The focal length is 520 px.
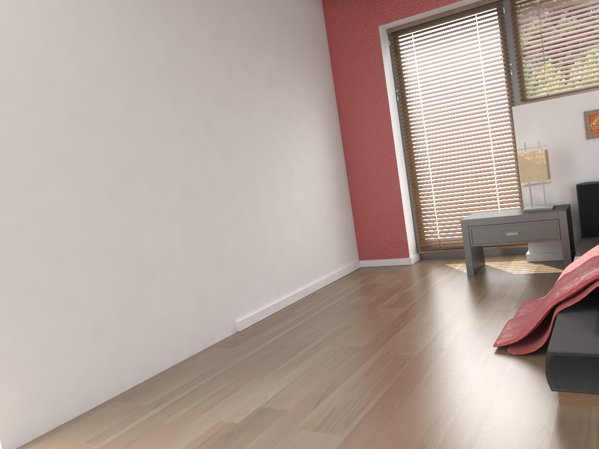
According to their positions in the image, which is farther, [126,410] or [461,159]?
[461,159]

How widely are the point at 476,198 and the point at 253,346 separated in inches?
98.0

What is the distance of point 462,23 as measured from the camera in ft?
14.3

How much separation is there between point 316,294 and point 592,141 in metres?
2.28

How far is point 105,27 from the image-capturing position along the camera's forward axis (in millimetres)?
2622

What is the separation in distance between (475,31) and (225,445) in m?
3.84

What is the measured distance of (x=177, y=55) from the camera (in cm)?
305

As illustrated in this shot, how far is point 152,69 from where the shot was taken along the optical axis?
9.43 feet

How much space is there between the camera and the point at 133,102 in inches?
108

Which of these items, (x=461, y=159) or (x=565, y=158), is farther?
(x=461, y=159)

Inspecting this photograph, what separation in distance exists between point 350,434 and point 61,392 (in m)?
1.30

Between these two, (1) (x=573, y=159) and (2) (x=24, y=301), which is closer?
(2) (x=24, y=301)

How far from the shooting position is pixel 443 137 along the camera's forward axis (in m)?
4.57

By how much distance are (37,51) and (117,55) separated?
0.45 m

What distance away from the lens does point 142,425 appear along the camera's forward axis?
211cm

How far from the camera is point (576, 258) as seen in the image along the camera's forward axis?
10.1 feet

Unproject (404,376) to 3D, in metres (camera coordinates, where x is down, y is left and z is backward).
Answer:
(0.65, -0.44, -2.20)

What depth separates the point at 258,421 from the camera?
1.98m

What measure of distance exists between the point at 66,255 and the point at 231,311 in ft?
3.92

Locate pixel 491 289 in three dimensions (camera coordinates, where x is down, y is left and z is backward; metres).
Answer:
(0.43, -1.25, -3.38)

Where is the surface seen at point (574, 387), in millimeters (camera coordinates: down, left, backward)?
(543, -913, -1722)

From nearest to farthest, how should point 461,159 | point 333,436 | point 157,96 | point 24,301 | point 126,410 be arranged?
point 333,436 → point 24,301 → point 126,410 → point 157,96 → point 461,159

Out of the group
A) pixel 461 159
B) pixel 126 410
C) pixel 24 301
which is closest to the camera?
pixel 24 301
